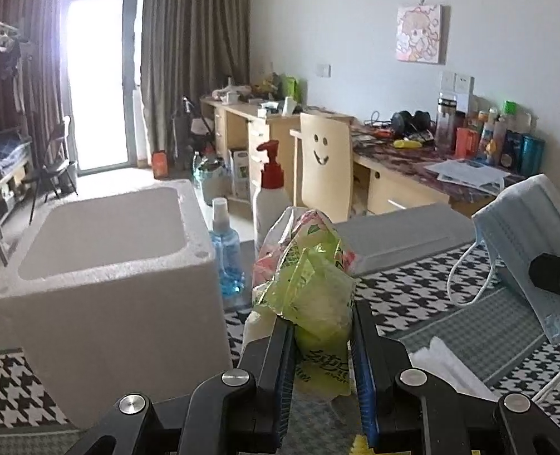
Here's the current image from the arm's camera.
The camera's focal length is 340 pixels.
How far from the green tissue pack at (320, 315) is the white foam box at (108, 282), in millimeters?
About 154 mm, straight-line.
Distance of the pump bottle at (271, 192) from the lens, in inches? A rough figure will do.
That's 15 in.
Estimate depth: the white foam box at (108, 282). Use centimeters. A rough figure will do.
Maybe 20 cm.
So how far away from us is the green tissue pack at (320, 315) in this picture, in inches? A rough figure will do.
4 in from the camera.
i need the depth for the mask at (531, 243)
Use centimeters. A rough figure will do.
Estimated at 14 cm.
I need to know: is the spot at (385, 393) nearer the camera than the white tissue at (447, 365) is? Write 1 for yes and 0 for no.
1
